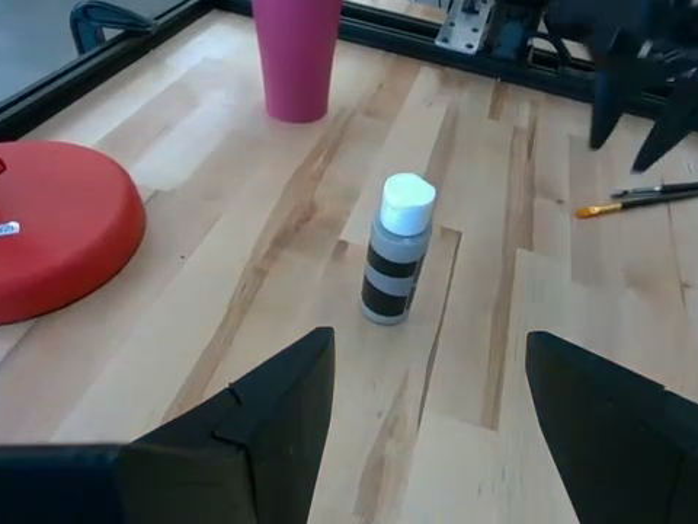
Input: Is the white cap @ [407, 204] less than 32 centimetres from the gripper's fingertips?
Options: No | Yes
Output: Yes
